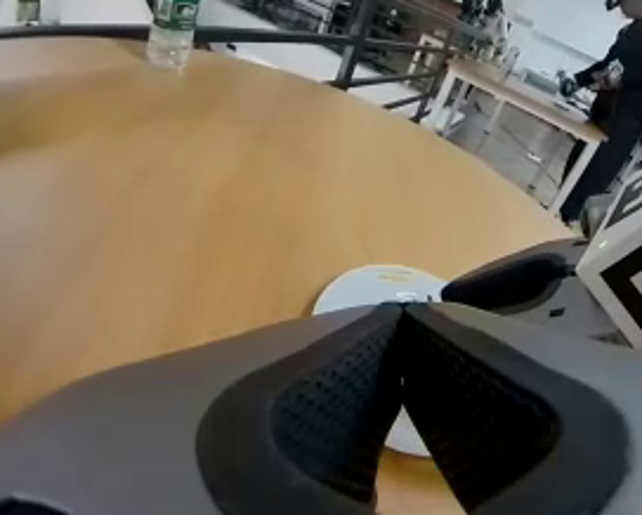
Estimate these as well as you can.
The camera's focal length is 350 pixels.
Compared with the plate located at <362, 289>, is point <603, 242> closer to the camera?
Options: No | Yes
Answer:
Yes
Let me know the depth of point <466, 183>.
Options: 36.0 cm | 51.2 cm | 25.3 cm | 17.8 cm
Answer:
51.2 cm
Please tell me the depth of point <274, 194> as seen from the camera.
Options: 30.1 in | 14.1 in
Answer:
14.1 in
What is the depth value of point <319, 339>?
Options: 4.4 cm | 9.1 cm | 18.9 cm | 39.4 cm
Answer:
9.1 cm
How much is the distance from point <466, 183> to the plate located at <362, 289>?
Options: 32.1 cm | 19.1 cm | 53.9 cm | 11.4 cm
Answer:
32.1 cm
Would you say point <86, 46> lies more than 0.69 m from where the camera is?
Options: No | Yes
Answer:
No
